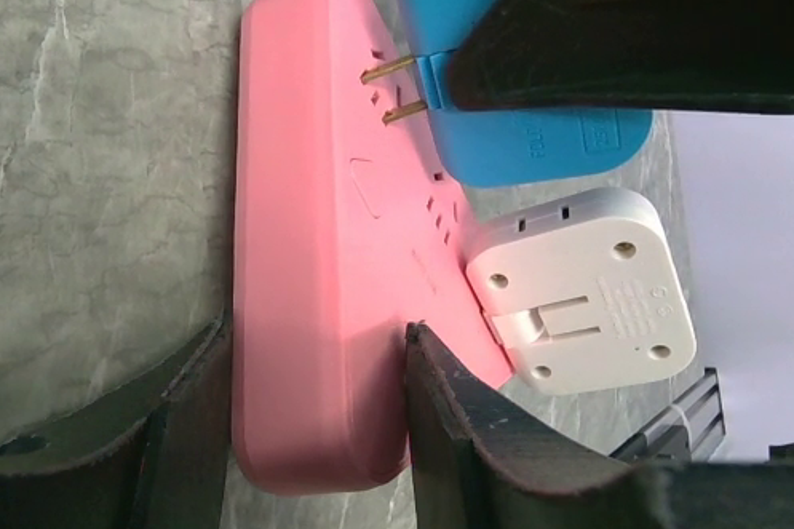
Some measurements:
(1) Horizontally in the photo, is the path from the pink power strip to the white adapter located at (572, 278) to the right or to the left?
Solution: right
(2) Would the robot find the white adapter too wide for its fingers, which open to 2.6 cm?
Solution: Yes
